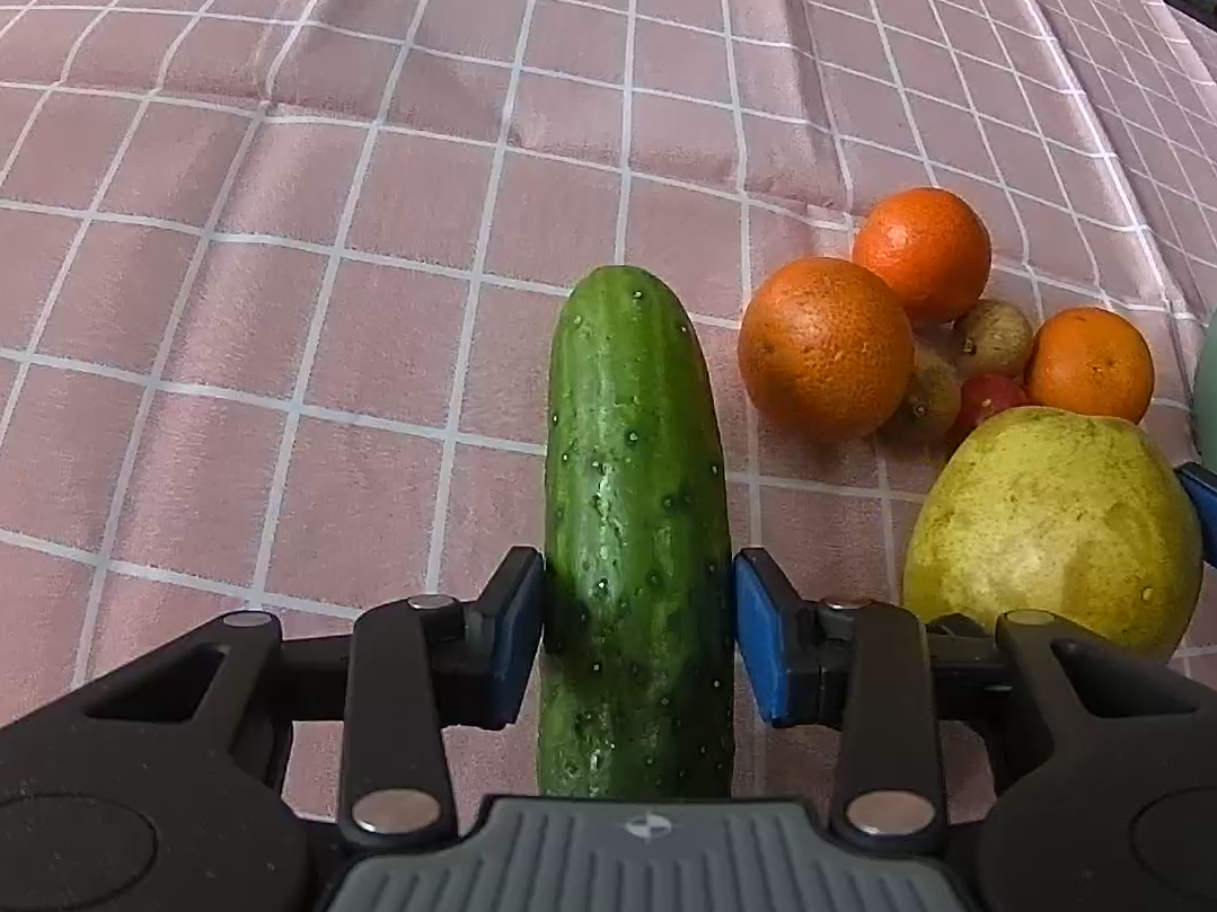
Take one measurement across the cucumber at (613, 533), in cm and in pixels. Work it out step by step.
Physical span ≈ 3.2 cm
Edges: (546, 533), (728, 533)
Apparent span = 728 - 546 = 182 px
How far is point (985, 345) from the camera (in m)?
0.237
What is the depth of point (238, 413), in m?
0.185
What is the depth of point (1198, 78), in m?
0.461
